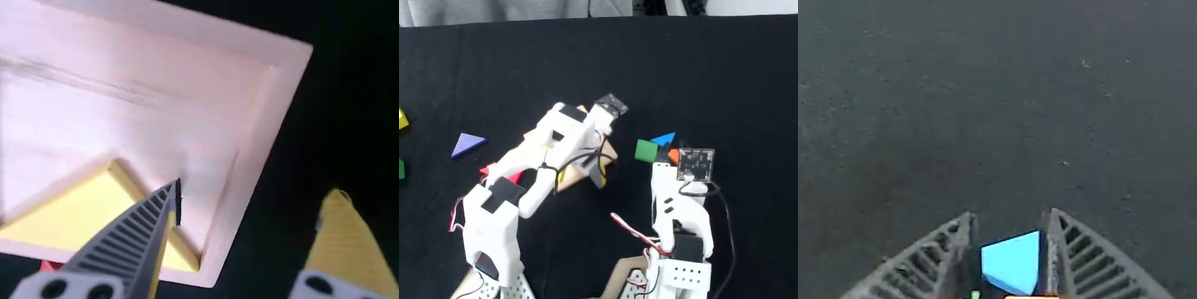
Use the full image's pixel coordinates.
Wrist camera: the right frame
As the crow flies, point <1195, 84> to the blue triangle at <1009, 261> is 17 centimetres.
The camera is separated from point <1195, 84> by 31 centimetres.
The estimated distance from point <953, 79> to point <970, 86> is 1 centimetre.
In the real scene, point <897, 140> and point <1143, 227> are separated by 13 centimetres, point to point.
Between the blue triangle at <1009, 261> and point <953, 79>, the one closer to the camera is the blue triangle at <1009, 261>.
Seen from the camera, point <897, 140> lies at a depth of 27 centimetres.
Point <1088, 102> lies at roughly 30 centimetres from the camera.
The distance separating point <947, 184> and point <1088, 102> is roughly 10 centimetres.
